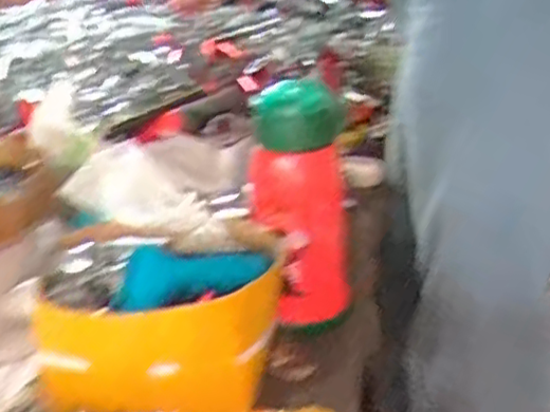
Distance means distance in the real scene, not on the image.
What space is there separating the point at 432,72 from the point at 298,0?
1.468m

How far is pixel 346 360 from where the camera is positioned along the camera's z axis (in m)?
1.100

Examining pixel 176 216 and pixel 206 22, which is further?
pixel 206 22

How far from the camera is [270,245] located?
0.573m

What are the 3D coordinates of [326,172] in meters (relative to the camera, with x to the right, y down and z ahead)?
(0.043, -0.028, 0.601)

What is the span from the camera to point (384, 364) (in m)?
1.084

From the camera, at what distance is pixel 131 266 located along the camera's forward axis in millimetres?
548

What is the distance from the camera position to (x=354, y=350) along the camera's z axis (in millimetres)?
1083

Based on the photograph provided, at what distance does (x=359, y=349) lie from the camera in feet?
3.541

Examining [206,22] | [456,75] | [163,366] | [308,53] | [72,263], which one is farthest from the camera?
[206,22]

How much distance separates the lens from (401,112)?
35.28 inches

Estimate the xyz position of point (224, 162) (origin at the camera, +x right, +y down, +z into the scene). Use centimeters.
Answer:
(-5.8, -5.1, 82.3)

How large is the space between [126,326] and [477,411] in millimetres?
890

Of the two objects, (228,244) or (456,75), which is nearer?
(228,244)

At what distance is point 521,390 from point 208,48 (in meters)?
0.856

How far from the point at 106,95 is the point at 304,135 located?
2.135ft

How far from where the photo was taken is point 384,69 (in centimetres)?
158.8

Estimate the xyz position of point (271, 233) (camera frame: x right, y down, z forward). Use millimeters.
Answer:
(-3, 23, 574)

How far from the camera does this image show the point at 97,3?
1.539 meters

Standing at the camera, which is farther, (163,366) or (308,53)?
(308,53)

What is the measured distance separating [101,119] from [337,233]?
0.670 metres

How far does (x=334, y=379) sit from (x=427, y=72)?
0.533 metres

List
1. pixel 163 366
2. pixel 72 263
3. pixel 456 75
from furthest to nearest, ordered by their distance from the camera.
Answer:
pixel 456 75, pixel 72 263, pixel 163 366
